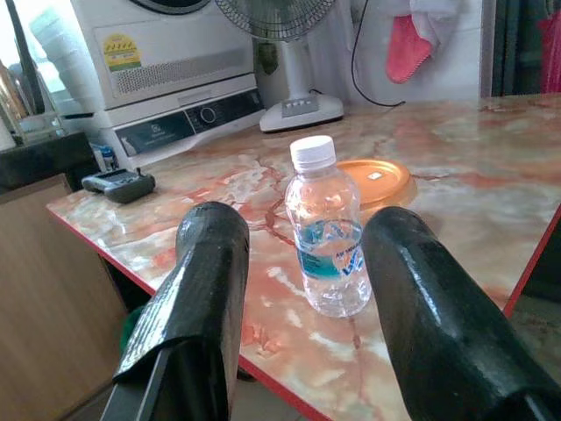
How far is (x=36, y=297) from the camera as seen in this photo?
100.0 centimetres

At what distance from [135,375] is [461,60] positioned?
1.075 meters

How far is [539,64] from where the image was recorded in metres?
0.888

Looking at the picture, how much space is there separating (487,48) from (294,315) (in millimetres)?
948

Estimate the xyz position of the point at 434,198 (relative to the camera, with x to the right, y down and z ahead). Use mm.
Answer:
(185, -11, 432)

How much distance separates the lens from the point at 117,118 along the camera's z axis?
3.275 ft

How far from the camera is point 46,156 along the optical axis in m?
0.979

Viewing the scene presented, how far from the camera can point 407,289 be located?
74 millimetres

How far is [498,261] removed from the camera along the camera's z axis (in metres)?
0.304

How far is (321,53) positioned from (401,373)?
46.54 inches

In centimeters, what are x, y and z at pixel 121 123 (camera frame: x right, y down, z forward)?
(-45.8, -23.9, 100.6)

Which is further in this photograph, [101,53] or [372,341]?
[101,53]

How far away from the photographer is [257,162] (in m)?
0.727

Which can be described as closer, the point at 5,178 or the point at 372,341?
the point at 372,341

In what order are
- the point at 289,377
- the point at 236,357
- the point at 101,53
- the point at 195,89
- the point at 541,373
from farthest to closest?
the point at 195,89, the point at 101,53, the point at 289,377, the point at 236,357, the point at 541,373

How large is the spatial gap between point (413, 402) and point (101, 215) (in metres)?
0.665

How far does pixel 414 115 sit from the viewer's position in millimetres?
832

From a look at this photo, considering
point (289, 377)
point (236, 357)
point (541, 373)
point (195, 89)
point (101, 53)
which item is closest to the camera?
point (541, 373)

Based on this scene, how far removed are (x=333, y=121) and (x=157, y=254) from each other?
643mm

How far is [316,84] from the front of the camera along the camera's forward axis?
1.200m

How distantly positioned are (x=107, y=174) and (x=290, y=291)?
61.6cm

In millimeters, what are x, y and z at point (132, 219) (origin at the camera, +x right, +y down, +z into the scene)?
(-244, 20, 576)

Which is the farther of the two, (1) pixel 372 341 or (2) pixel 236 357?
(1) pixel 372 341
